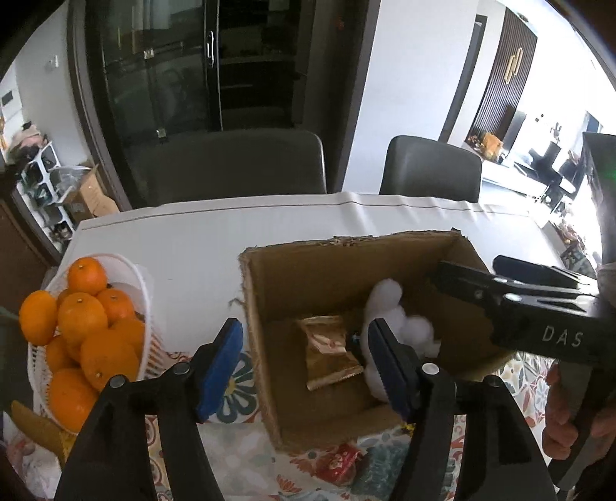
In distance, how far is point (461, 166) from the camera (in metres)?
0.536

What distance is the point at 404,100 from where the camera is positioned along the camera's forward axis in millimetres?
1009

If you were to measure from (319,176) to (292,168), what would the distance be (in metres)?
0.059

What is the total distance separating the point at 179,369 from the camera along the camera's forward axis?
0.070m

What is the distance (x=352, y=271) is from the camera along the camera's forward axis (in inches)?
9.10

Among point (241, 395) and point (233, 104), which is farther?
point (233, 104)

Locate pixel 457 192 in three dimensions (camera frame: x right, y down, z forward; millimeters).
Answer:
(442, -203, 563)

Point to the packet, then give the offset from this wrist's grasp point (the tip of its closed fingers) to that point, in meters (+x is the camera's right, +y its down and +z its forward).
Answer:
(329, 351), offset (0.027, 0.064, 0.117)

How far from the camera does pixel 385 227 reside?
436 mm

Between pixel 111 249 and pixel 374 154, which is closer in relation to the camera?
pixel 111 249

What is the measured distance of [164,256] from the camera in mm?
351

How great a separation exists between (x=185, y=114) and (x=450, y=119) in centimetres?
284.3

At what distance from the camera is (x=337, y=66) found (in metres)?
1.004

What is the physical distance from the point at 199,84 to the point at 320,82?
0.680 meters

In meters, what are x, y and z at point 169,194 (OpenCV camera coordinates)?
(-0.279, -0.138, 0.416)

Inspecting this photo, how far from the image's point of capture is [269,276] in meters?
0.209

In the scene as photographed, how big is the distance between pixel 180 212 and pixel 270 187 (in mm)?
186

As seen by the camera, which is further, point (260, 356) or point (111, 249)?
point (111, 249)
